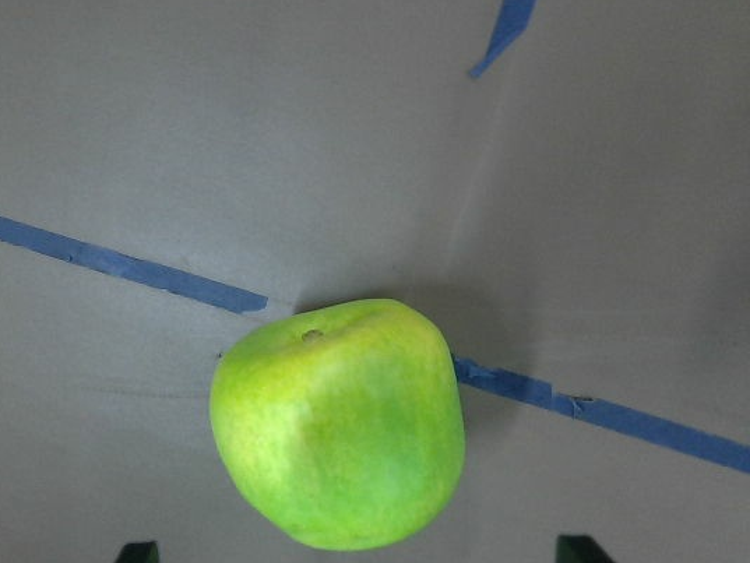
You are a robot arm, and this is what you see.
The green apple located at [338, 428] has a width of 0.075 meters.
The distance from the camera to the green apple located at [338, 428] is 0.182 meters.
